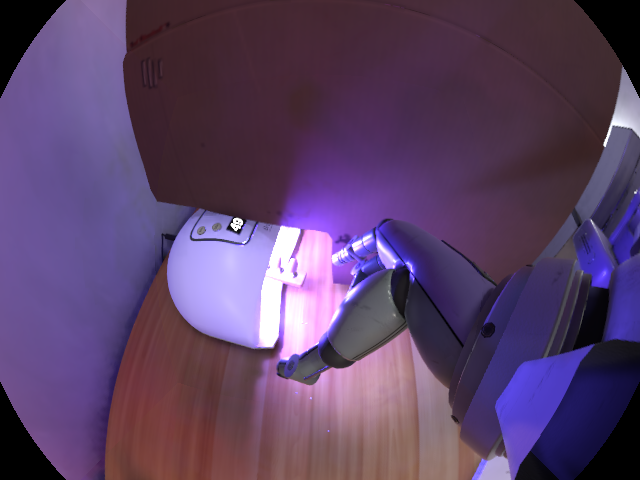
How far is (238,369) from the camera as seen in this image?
8.42 inches

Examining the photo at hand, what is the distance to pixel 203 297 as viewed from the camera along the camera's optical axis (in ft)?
0.651

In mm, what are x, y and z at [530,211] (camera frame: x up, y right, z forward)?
(36, 266, 169)

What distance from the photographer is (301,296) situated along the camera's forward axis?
0.296 m

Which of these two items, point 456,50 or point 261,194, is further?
point 261,194

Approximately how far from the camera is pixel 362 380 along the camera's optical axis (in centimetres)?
21.5

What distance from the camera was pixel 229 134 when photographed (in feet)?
0.543

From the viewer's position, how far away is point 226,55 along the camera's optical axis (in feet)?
0.366

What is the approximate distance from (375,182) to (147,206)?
1.222 feet

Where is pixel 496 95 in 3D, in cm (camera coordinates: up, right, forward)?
(12.1, 14.8, 10.2)

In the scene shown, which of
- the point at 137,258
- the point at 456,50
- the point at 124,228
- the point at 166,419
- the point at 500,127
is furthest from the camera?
the point at 137,258

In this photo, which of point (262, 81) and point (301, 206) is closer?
point (262, 81)

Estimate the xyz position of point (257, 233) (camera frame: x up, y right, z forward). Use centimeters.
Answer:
(0.8, -7.6, 24.9)

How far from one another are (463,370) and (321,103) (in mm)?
178

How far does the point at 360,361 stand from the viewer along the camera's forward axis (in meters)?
0.232

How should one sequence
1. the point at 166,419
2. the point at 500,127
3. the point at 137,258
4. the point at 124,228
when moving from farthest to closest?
the point at 137,258, the point at 124,228, the point at 166,419, the point at 500,127

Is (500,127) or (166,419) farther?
(166,419)

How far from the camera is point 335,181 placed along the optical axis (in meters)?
0.192

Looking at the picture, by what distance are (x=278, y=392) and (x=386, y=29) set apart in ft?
1.179

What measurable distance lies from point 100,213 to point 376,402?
44.2 centimetres

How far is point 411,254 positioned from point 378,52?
0.471 feet

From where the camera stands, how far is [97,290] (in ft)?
0.564

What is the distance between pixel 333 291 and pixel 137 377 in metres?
0.330
